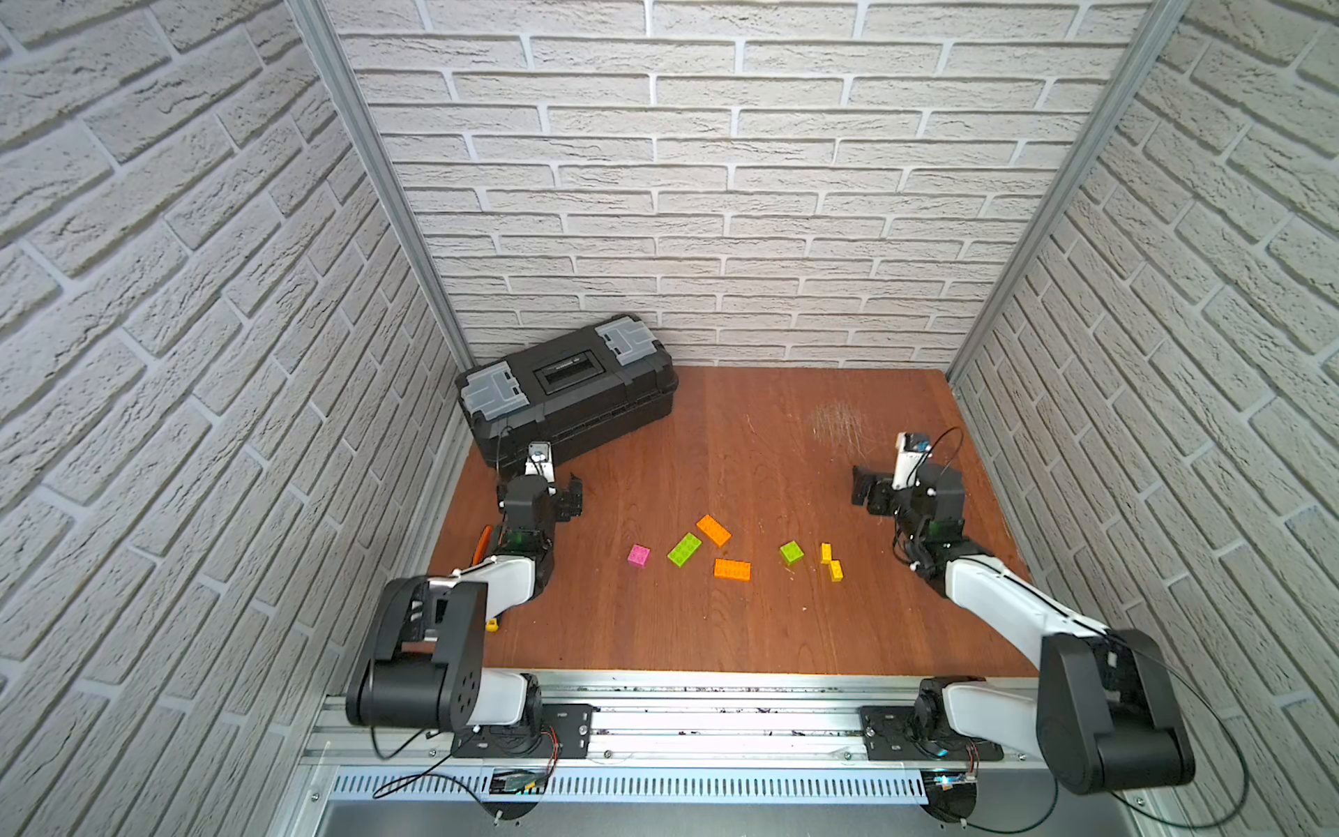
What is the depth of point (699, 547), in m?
0.947
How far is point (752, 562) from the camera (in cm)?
93.0
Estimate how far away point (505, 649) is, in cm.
83.6
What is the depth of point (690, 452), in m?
1.097
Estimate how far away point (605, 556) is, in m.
0.938
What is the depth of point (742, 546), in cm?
94.9
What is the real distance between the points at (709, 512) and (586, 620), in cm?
30.0
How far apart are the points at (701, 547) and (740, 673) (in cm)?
22.5
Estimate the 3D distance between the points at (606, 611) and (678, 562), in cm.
15.0
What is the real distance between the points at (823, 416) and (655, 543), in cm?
48.6
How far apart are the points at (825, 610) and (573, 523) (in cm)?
49.0
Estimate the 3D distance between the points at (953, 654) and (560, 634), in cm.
64.9
